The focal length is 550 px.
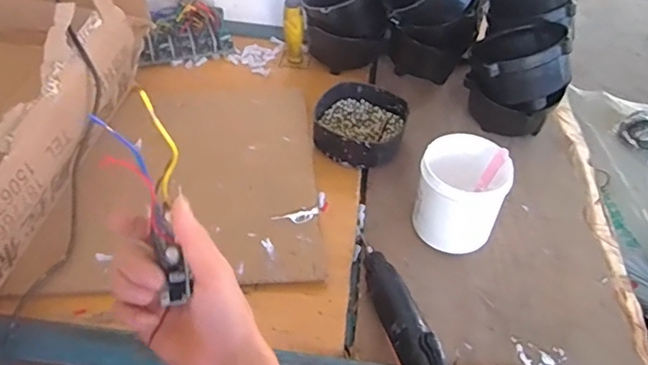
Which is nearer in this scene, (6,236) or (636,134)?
(6,236)

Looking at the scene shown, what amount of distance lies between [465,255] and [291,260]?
20.6 cm

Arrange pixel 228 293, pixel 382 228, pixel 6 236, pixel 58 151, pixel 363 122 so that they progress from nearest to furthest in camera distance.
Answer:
pixel 228 293 → pixel 6 236 → pixel 58 151 → pixel 382 228 → pixel 363 122

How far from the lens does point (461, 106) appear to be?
838 mm

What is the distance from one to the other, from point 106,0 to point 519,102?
21.52 inches

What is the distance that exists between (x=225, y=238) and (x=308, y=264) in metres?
0.10

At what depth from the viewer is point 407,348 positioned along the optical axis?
1.658 ft

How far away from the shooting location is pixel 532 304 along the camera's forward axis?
59.0cm

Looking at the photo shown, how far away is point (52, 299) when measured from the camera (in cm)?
55.4

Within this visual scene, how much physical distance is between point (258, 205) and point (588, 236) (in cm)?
40.2

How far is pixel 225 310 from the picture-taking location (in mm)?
390

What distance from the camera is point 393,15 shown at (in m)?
0.77

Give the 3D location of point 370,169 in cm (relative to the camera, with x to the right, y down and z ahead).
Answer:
(6.2, -1.7, 73.1)

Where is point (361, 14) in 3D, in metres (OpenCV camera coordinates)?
(0.056, -0.251, 0.814)

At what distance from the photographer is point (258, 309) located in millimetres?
573

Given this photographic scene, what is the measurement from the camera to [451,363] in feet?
1.80

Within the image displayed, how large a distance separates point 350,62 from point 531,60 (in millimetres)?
310

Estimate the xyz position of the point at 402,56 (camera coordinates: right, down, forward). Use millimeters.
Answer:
(123, -196, 852)

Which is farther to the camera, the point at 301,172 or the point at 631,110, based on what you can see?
the point at 631,110

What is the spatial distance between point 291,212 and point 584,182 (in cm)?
39.5

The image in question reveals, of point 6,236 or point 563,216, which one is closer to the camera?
point 6,236

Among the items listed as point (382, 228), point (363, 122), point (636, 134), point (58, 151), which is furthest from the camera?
point (636, 134)

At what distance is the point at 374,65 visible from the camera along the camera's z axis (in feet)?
3.00
